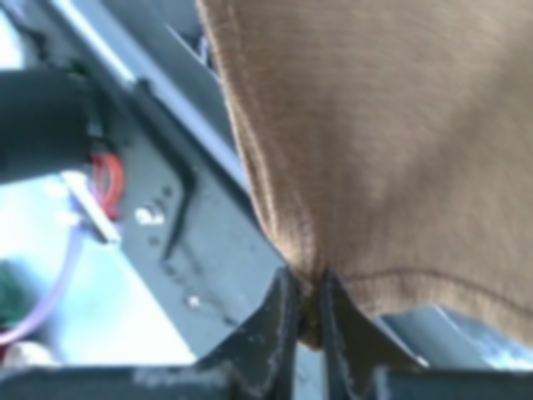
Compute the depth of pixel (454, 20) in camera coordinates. 138mm.
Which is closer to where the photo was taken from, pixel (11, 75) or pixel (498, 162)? Pixel (498, 162).
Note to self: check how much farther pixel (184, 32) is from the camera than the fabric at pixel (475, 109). 96mm.
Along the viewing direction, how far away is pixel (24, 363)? 551mm.
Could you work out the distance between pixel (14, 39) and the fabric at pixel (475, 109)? 357mm.
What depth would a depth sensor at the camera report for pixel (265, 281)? 238mm.
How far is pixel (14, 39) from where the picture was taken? 385mm.
